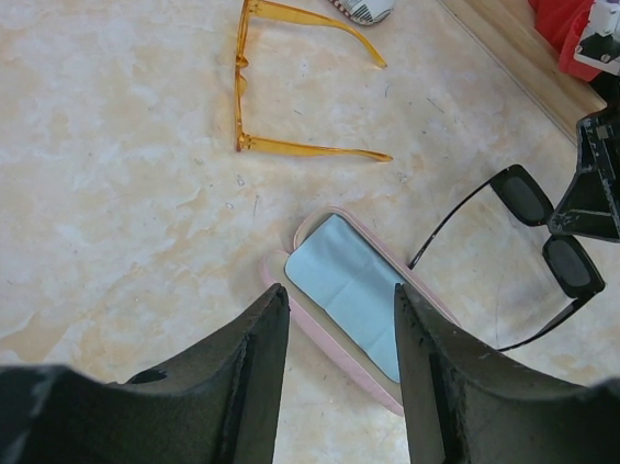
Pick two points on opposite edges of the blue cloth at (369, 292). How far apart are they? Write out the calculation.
Physical size ≈ 6.5 cm
Opposite edges: (338, 325), (394, 268)
Size in pixels = √((394 − 338)² + (325 − 268)²) = 80 px
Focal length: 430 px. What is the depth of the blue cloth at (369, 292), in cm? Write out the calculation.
Depth = focal length × physical size ÷ size in pixels = 430 × 6.5 ÷ 80 = 34.9 cm
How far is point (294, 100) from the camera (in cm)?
40.9
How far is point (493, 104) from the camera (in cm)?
48.3
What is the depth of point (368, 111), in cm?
42.9
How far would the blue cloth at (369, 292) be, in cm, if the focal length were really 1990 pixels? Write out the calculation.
Depth = focal length × physical size ÷ size in pixels = 1990 × 6.5 ÷ 80 = 161.7 cm
